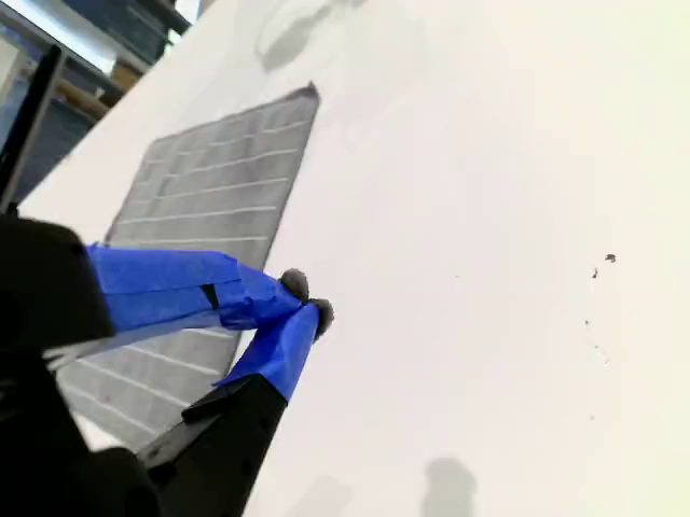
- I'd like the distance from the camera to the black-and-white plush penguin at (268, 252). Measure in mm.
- This photo doesn't show any black-and-white plush penguin.
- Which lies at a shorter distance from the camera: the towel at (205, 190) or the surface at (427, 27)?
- The surface at (427, 27).
